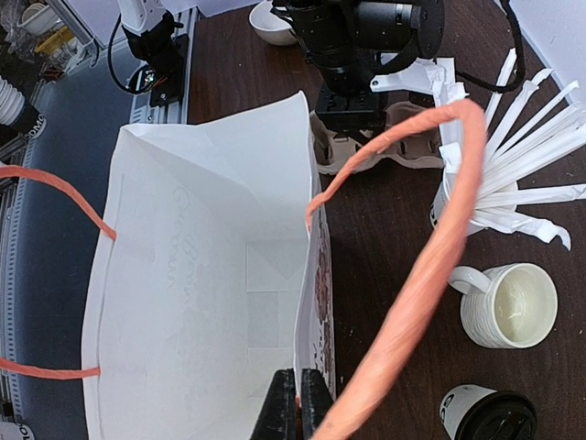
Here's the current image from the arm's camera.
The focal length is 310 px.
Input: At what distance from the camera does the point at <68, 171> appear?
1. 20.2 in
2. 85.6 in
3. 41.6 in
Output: 1
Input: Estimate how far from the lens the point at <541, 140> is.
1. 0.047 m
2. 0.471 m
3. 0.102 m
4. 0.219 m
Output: 4
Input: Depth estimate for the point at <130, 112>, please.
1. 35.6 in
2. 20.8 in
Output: 2
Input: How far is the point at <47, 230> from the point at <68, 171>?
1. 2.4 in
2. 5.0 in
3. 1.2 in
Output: 2
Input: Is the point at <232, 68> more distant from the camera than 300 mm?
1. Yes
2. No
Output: 1
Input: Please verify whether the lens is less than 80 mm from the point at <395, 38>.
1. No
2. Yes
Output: 1
